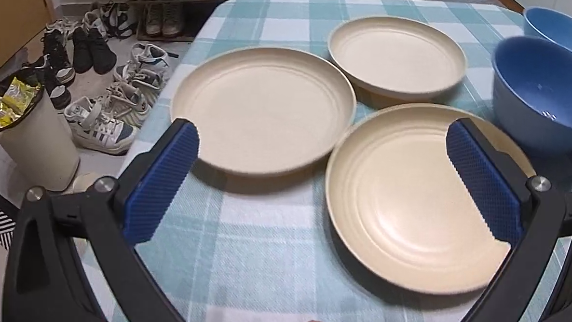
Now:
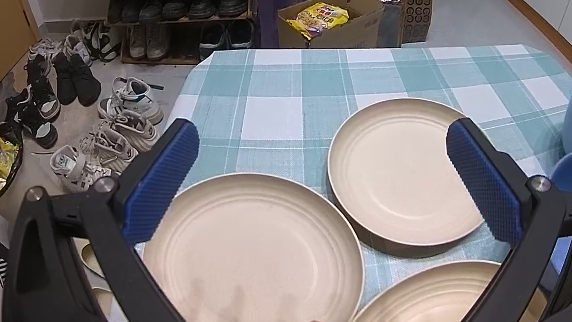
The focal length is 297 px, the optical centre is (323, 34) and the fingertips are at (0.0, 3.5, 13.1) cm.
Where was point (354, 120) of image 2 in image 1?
[348, 26]
